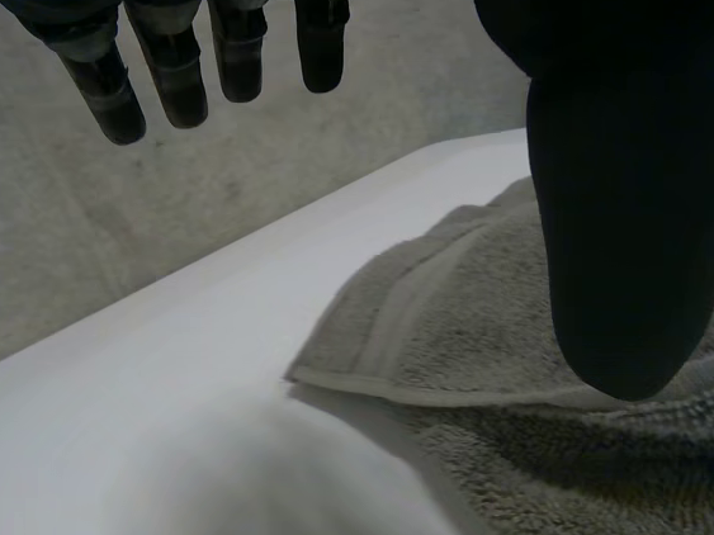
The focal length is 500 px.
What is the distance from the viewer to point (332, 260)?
1.681 feet

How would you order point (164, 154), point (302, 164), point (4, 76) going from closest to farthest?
1. point (4, 76)
2. point (164, 154)
3. point (302, 164)

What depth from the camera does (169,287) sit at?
62.5 centimetres

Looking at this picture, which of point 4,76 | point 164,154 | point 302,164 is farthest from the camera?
point 302,164

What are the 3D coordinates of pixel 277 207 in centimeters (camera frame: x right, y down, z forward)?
(-12.9, -9.7, 80.0)

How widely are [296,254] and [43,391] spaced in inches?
11.34

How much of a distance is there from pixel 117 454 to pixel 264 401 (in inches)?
3.72

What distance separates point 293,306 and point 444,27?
822 mm

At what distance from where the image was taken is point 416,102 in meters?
0.99

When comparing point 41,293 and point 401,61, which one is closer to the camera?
point 41,293

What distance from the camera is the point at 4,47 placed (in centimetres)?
55.6

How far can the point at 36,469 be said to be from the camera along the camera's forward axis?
0.30 m

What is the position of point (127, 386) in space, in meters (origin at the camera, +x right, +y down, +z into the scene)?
(-0.180, 0.093, 0.380)

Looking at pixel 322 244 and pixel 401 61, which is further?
pixel 401 61

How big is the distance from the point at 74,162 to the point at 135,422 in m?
0.42

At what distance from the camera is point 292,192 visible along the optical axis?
0.82 metres

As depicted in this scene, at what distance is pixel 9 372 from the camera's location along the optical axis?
517 millimetres

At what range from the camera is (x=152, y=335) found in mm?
472

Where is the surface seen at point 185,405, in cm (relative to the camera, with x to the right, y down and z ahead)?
(-11.3, 9.1, 32.3)

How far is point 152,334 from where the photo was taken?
47.6 centimetres

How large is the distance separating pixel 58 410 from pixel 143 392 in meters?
0.08

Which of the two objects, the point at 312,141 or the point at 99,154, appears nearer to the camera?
the point at 99,154

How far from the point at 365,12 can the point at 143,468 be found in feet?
2.79
